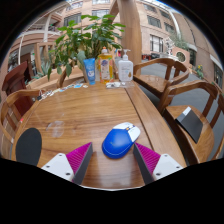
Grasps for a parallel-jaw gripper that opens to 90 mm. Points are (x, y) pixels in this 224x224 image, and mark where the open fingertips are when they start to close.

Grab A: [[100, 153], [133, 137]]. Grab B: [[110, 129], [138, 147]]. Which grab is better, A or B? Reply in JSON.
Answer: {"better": "B", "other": "slips"}

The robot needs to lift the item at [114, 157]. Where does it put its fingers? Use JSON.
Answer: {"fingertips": [[104, 137], [139, 143]]}

